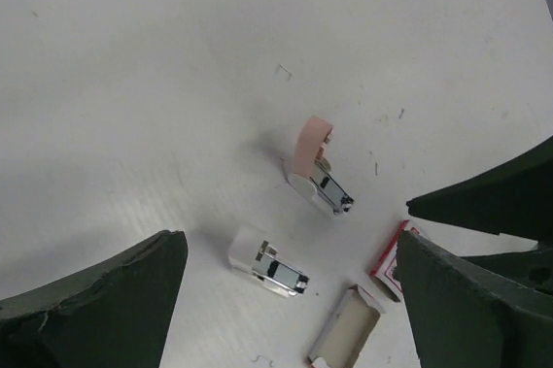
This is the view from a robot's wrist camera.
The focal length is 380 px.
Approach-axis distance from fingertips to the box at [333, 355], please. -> About 1.5 centimetres
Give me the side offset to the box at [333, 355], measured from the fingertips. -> 3.7 centimetres right
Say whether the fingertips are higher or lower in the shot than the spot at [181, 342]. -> Higher
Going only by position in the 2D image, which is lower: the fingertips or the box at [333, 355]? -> The box at [333, 355]
